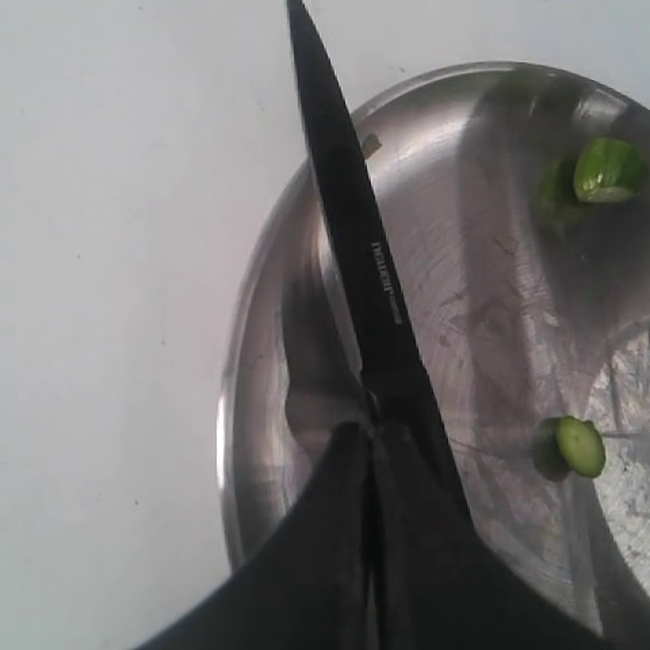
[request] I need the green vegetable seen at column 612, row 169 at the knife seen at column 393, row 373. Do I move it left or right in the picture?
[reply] Left
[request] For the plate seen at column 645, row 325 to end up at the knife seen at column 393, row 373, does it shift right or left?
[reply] Left
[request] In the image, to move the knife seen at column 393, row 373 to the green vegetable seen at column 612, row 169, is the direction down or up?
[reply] Up
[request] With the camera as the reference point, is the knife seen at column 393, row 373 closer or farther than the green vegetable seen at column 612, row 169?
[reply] Closer
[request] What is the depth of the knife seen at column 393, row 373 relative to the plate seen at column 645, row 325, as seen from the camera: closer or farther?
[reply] Closer
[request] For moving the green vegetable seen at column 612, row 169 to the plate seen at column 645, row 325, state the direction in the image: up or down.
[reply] Down
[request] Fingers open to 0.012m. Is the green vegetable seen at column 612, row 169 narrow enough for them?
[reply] Nope
